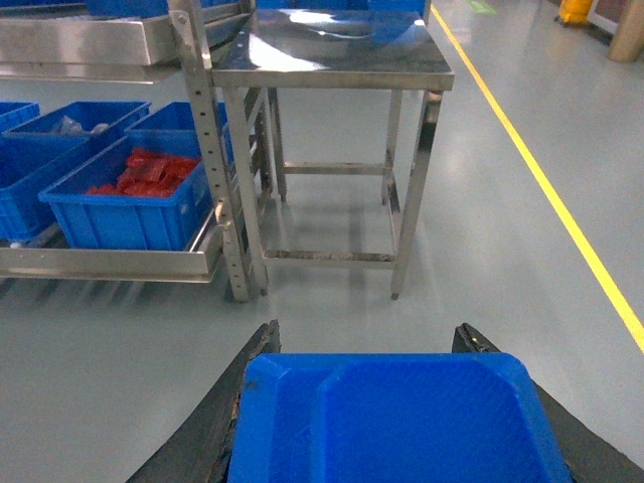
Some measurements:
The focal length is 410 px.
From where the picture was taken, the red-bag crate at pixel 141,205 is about 3.3 feet away.
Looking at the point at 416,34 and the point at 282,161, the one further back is the point at 282,161.
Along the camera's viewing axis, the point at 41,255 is 3.5 feet out.
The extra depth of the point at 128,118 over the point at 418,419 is 5.0 feet.
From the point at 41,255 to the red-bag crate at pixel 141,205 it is 1.1 feet.
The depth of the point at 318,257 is 4.3 feet.
